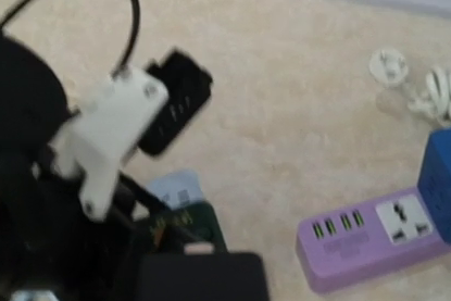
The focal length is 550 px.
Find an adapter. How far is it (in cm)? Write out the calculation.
Location: (374, 237)
Edge pixels: (300, 260), (431, 218)
Size in the image = sqrt((431 - 300)^2 + (260 - 218)^2) = 138 px
Actual size: about 10.1 cm
Distance = focal length * actual size / size in the image = 550 * 10.1 / 138 = 40.3 cm
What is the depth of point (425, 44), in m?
0.540
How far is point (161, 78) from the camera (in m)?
0.277
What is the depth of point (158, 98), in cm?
26.2
